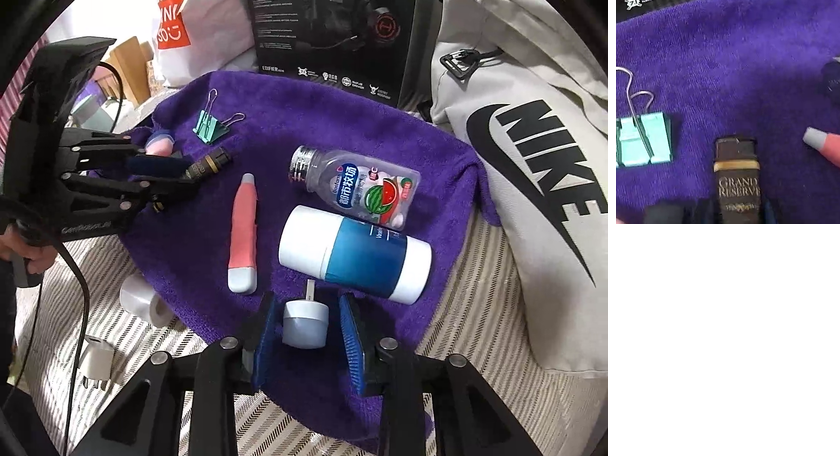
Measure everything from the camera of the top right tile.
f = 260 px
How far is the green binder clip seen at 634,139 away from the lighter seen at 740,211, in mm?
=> Best guess: 67 millimeters.
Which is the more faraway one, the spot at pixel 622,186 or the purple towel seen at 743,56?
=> The purple towel seen at 743,56 lies farther out.
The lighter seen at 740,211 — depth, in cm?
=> The camera is 11.4 centimeters from the lighter seen at 740,211.
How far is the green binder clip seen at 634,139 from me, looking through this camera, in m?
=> Estimated at 0.134 meters.
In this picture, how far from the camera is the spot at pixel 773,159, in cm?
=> About 14.0 centimeters from the camera.
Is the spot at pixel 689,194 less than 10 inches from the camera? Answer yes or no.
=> Yes
